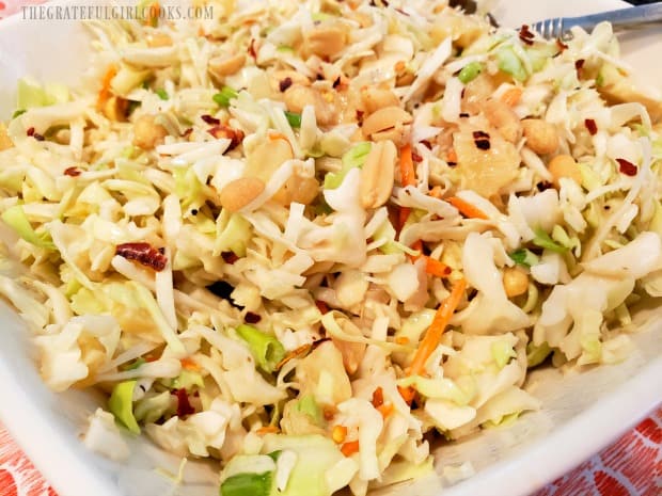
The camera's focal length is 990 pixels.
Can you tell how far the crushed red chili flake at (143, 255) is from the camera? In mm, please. 218
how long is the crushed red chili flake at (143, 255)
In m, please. 0.01
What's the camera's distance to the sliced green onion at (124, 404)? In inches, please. 8
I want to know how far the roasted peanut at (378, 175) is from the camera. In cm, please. 22
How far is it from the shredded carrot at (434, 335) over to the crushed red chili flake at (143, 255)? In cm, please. 7
